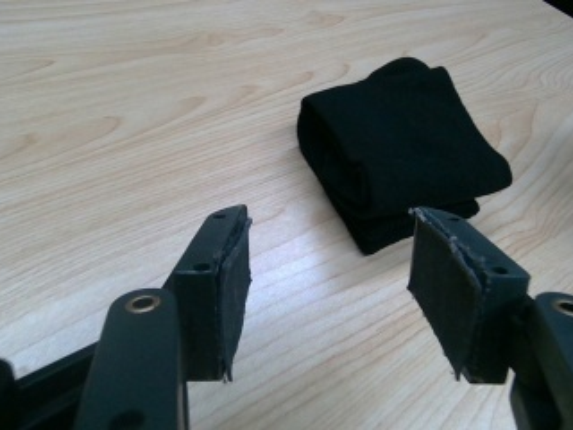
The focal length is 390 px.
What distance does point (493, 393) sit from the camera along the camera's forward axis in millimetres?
156

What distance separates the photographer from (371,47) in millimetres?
314

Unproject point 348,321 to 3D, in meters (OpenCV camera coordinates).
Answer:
(0.026, 0.045, 0.165)

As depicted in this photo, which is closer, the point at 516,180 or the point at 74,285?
the point at 74,285

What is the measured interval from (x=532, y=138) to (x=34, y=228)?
1.014 ft

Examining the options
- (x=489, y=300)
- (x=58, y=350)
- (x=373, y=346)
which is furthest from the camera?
(x=373, y=346)

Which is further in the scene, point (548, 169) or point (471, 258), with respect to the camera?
point (548, 169)

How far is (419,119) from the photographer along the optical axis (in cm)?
19.7

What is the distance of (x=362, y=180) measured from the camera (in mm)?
165

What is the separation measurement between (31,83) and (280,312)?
0.627 feet

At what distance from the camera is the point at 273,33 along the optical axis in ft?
0.986

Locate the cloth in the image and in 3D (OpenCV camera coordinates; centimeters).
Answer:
(398, 153), at (5.2, -2.9, 17.9)

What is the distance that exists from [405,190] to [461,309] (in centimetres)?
9.8

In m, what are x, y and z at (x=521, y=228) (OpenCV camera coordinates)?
(0.133, 0.008, 0.216)

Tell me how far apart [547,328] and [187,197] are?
0.160m

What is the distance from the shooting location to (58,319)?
0.146 m

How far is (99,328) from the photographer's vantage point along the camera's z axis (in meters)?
0.146

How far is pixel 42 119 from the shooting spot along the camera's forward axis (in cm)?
20.6
